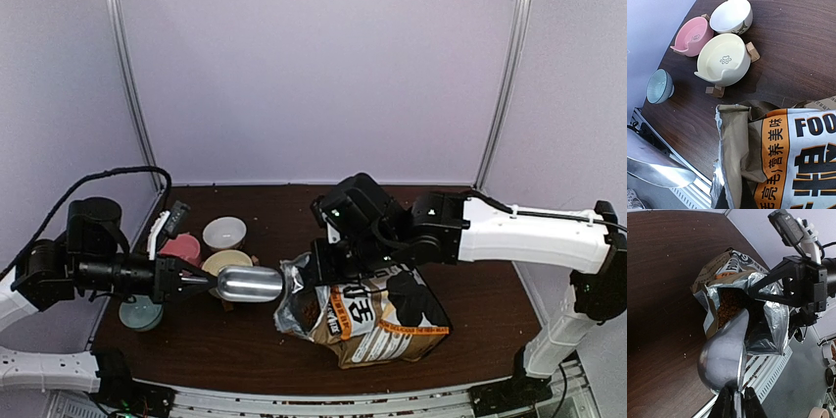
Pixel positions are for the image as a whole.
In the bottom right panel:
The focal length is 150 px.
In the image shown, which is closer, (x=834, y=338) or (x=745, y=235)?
(x=834, y=338)

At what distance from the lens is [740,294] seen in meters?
0.27

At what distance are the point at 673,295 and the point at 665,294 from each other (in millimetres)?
22

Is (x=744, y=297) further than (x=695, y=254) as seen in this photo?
No

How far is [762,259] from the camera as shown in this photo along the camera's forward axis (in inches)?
30.31

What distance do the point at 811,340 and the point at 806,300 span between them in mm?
647

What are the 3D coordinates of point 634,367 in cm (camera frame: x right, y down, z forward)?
(-20.4, 11.1, 24.7)

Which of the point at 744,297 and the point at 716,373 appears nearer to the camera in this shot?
the point at 716,373

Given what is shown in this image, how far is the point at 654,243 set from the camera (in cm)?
40.4

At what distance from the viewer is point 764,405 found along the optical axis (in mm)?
377

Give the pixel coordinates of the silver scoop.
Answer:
[723,355]

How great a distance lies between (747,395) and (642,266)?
420mm

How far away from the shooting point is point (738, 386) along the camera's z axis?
3.38 inches

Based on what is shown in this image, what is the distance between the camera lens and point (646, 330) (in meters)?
0.30

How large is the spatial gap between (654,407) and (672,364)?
108 millimetres

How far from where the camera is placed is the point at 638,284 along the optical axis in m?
0.32

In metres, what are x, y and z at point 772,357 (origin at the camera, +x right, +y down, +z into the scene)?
(0.144, 0.153, 0.483)

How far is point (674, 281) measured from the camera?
0.39m
